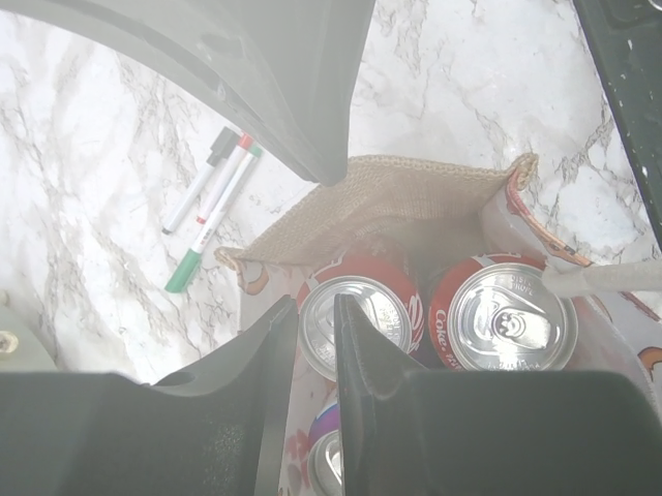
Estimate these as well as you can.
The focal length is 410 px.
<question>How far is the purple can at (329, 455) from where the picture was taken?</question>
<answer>About 18.9 cm</answer>
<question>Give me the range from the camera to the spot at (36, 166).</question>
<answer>About 38.8 cm</answer>
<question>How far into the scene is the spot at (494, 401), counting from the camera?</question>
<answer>About 3.2 cm</answer>
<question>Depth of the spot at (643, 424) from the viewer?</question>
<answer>About 3.2 cm</answer>
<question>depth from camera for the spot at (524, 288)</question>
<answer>About 17.2 cm</answer>
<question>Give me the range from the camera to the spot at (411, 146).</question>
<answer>About 30.2 cm</answer>
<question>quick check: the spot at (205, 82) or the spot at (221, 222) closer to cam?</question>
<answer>The spot at (205, 82)</answer>
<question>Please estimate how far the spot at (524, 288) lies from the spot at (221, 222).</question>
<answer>About 24.4 cm</answer>
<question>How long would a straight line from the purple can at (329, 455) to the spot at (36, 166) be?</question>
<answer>About 39.2 cm</answer>
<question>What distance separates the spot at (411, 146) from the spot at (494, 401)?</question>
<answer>About 28.8 cm</answer>
